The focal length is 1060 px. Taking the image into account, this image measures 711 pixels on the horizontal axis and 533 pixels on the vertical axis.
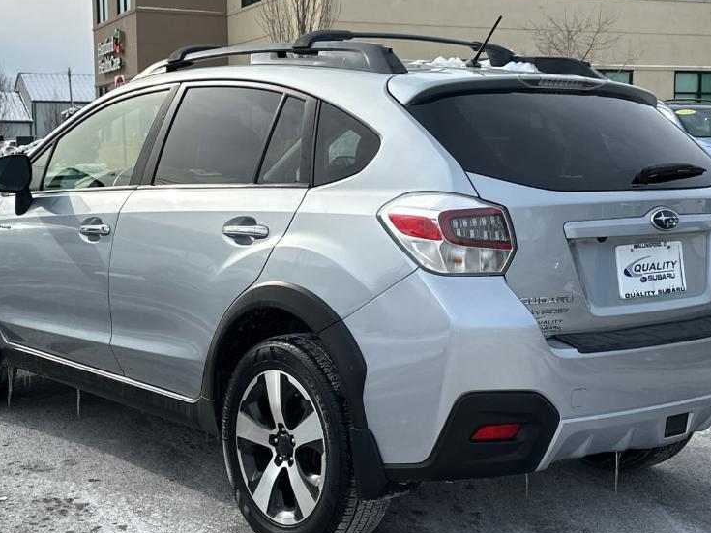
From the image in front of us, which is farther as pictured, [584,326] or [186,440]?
[186,440]

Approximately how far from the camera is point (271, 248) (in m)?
3.79

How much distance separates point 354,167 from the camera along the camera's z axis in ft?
12.1

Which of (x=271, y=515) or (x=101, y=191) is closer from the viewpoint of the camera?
(x=271, y=515)

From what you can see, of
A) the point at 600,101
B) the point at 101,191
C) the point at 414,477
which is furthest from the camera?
the point at 101,191

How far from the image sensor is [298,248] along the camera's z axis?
12.0 feet

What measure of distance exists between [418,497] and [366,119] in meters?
1.68

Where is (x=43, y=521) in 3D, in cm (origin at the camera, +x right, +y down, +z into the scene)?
(-121, 99, 409)

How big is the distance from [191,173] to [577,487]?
7.01ft

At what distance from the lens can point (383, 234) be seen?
342cm

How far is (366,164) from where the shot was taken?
3645mm

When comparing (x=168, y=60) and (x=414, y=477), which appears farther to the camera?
(x=168, y=60)

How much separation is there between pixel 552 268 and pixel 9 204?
317 cm

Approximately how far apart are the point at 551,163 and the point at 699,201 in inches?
25.3

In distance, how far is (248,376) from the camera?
151 inches

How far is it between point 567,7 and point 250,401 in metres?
31.0

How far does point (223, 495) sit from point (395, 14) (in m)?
28.3

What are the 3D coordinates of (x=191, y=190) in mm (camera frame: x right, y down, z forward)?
(-667, -310, 4291)

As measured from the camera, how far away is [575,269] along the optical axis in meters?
3.49

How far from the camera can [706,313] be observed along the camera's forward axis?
389cm

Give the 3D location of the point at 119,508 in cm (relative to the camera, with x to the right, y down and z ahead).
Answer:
(-95, 98, 426)

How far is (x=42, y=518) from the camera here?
13.5 feet

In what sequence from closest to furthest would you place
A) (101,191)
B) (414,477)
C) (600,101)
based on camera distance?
(414,477)
(600,101)
(101,191)
